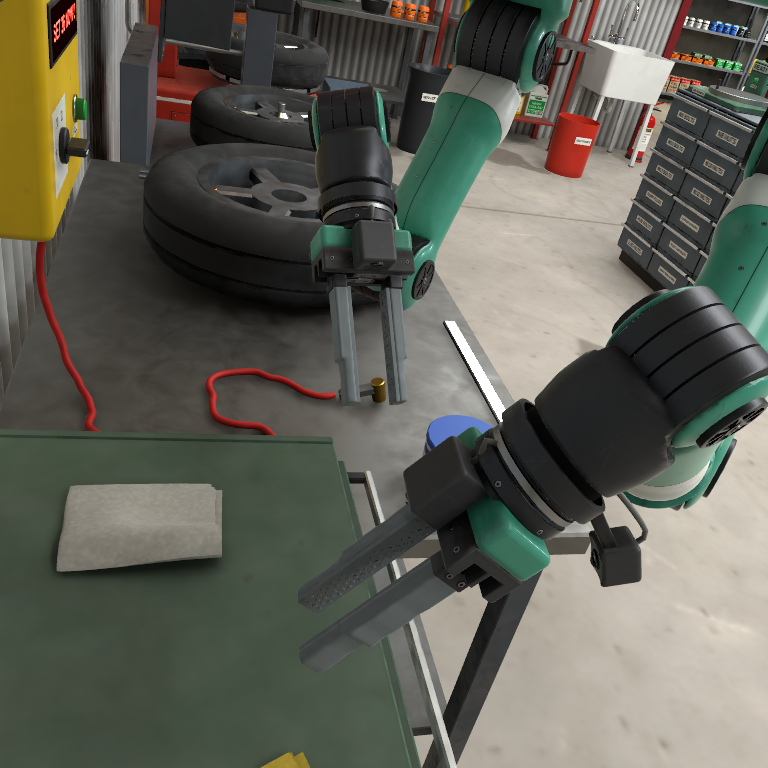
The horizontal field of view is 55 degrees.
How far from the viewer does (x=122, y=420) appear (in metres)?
0.960

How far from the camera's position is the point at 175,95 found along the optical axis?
307.1cm

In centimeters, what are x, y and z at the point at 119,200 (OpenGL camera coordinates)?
(-56.6, 39.2, -156.6)

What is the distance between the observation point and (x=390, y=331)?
0.619 metres

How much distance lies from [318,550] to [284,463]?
0.113 m

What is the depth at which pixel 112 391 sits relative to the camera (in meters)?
1.008

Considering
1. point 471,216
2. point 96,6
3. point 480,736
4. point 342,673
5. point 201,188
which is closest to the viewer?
point 342,673

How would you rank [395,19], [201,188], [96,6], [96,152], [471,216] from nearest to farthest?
1. [201,188]
2. [96,6]
3. [96,152]
4. [471,216]
5. [395,19]

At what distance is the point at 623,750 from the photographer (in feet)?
5.187

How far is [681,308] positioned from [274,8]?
8.166ft

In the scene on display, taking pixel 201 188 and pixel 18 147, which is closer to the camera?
pixel 18 147

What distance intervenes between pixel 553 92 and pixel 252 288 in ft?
19.350

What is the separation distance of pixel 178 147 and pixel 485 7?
1.685 meters

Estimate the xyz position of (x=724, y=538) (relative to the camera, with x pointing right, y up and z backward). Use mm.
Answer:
(1052, -477, -2262)

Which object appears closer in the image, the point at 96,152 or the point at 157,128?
the point at 96,152

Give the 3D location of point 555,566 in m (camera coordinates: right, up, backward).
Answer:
(0.472, -0.502, -2.015)

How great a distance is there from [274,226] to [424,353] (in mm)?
331

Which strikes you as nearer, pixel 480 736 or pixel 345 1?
pixel 480 736

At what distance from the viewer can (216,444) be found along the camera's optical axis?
0.698 meters

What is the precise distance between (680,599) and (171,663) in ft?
5.990

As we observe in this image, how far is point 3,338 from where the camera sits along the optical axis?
1.127m

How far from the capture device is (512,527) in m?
0.345

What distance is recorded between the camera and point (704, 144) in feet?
11.434
